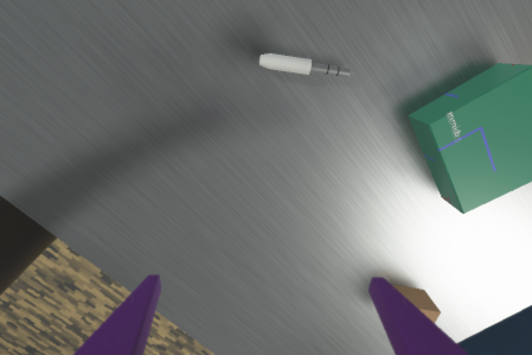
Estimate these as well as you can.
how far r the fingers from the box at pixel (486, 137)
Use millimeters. 213 mm
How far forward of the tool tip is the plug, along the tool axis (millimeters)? 166 mm
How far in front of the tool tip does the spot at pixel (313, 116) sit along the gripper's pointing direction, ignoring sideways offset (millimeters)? 172 mm
